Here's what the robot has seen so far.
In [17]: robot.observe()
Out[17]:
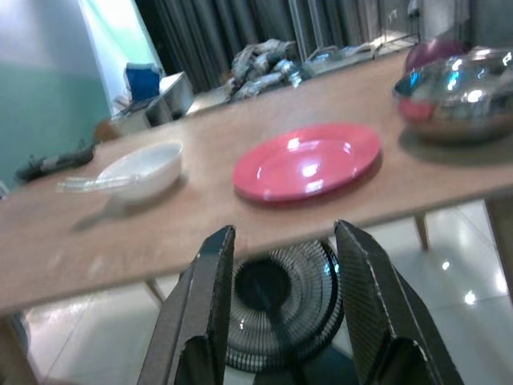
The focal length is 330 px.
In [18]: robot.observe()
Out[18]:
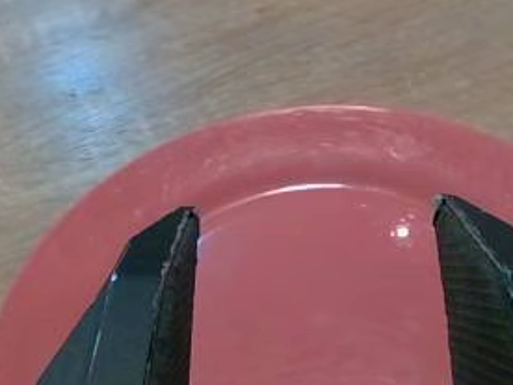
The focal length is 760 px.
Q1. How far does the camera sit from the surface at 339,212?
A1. Approximately 0.279 m.

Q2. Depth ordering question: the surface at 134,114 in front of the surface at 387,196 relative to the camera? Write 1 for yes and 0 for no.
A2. 0

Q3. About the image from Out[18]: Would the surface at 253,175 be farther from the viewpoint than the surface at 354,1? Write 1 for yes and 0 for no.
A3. 0

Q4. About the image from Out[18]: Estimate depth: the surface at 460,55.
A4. About 0.366 m from the camera.

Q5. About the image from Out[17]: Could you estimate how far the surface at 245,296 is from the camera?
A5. It's roughly 0.669 m from the lens.

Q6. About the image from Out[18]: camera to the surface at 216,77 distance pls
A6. Depth: 0.374 m.

